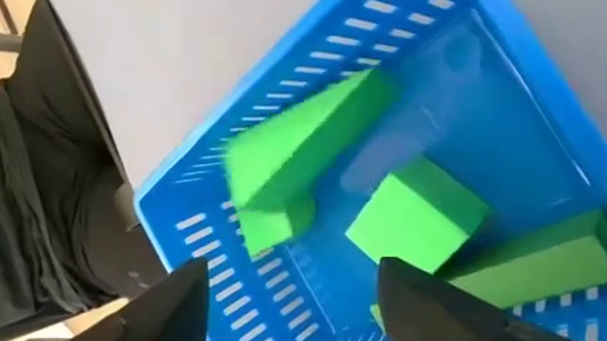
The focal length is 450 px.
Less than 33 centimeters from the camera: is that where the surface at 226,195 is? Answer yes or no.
yes
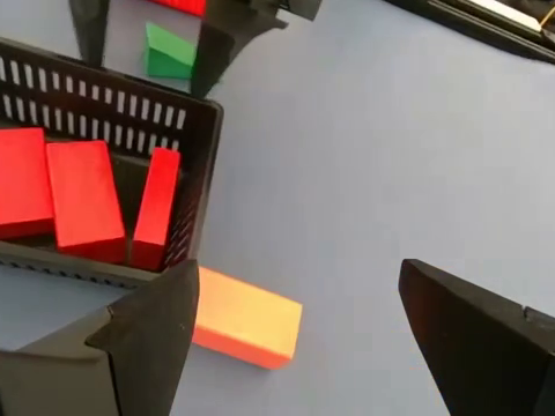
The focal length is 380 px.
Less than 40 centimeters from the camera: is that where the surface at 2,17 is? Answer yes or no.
yes
